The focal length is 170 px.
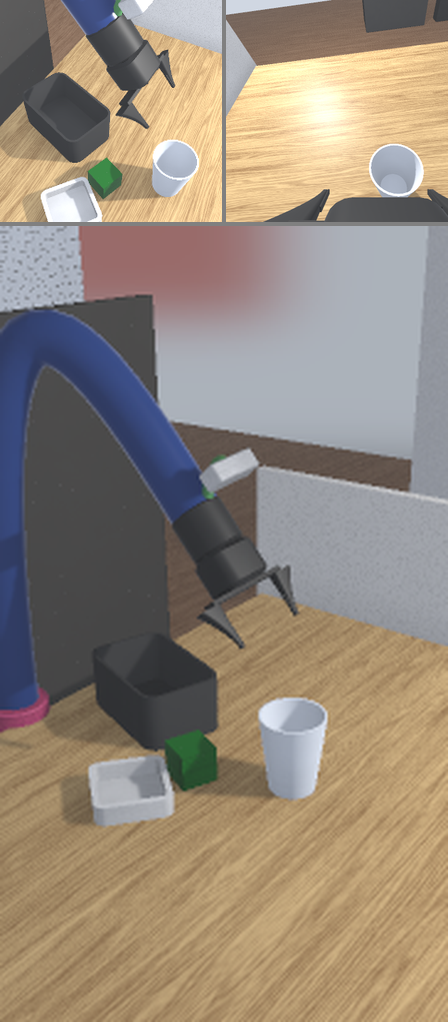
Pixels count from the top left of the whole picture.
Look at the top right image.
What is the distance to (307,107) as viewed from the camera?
0.515 metres

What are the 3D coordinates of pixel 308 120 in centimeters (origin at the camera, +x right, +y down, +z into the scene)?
(-7.4, 2.4, 48.2)

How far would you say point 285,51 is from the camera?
8.880 feet

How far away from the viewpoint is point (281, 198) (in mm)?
360

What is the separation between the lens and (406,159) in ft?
0.910

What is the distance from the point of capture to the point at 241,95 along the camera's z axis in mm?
616

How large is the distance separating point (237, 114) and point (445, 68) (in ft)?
2.139

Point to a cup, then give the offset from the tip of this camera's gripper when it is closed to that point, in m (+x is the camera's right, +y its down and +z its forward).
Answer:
(396, 171), offset (0.076, 0.041, 0.163)

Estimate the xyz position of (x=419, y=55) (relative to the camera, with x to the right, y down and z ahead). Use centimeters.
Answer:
(29.3, -19.5, 56.8)

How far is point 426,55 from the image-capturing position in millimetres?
561

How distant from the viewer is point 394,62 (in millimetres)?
572

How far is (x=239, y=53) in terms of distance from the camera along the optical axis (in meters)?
0.656
